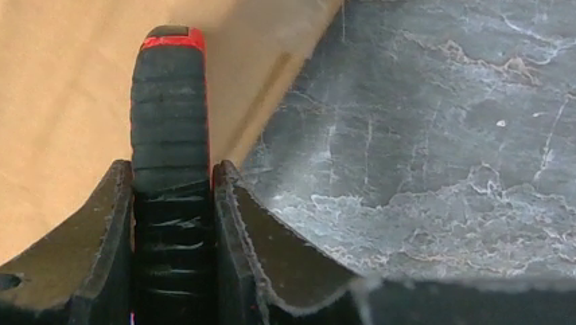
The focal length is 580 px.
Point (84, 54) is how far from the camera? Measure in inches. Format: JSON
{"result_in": 7}
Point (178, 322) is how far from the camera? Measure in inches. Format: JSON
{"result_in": 4}
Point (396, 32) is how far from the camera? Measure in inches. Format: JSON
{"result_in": 10}
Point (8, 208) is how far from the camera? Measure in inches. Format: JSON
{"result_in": 7}
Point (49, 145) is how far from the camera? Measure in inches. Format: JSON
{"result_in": 7}
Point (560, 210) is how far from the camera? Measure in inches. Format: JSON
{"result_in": 9}
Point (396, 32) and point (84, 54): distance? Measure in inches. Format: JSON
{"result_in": 5}
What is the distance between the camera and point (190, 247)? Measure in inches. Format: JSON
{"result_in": 4}
